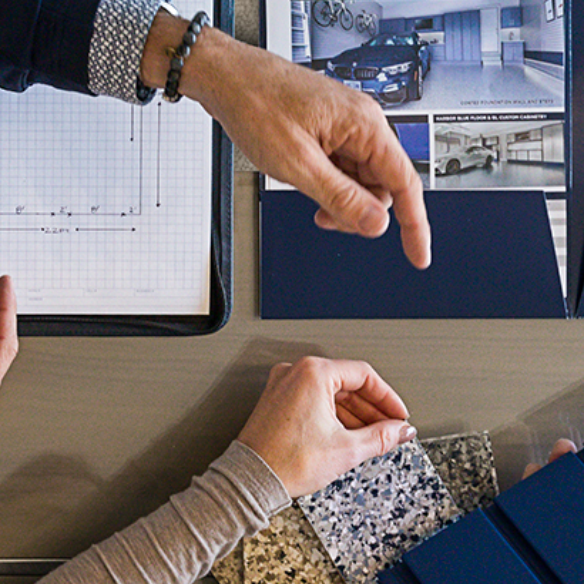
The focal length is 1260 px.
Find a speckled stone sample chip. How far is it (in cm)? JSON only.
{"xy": [379, 512], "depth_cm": 87.9}
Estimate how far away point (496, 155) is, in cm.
91.0
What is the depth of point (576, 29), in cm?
91.3
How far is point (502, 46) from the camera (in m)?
0.909
